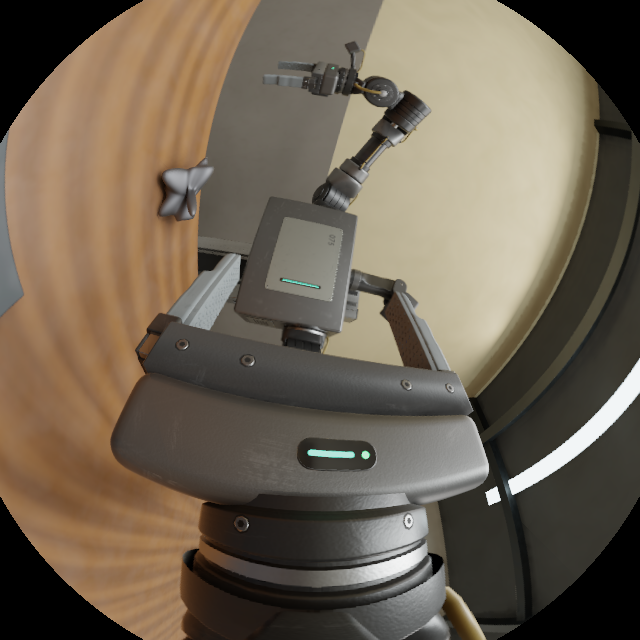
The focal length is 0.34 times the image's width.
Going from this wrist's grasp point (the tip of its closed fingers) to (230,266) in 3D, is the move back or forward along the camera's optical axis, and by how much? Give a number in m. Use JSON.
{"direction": "back", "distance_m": 0.029}

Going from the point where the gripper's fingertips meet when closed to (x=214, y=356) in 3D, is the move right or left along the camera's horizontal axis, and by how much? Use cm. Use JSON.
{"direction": "left", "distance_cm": 2.8}

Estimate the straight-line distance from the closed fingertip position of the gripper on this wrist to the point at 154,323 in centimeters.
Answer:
10.7

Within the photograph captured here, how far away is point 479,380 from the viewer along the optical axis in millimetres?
2033

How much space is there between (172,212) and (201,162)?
7.1 centimetres

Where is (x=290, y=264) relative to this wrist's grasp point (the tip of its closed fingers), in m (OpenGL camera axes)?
(-0.072, 0.113, -0.382)

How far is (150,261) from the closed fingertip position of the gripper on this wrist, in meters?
0.21

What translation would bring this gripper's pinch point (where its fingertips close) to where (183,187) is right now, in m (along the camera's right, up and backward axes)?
(-0.157, 0.129, -0.038)

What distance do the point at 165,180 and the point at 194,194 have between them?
41 mm

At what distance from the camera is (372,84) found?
9.09 inches

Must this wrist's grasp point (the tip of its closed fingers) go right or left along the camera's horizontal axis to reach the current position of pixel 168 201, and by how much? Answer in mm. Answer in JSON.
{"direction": "left", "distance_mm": 174}

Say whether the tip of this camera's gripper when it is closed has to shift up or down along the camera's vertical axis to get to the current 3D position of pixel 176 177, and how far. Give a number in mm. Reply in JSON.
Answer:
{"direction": "up", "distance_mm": 134}

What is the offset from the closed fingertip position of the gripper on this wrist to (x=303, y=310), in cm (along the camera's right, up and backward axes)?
(-3.8, -0.2, -37.1)

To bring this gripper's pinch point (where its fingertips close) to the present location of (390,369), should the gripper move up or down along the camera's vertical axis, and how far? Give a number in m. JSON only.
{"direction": "down", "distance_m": 0.042}

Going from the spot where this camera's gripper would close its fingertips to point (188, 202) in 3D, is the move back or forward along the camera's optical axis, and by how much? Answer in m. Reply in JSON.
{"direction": "forward", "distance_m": 0.039}

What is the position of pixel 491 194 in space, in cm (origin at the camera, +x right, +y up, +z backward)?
(113.1, 82.8, -97.0)

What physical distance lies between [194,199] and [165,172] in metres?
0.05

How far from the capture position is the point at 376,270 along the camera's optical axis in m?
1.34

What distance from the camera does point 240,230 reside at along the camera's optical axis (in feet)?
3.74

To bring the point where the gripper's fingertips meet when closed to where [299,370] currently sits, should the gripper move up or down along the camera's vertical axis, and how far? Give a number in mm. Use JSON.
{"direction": "down", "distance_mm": 39}
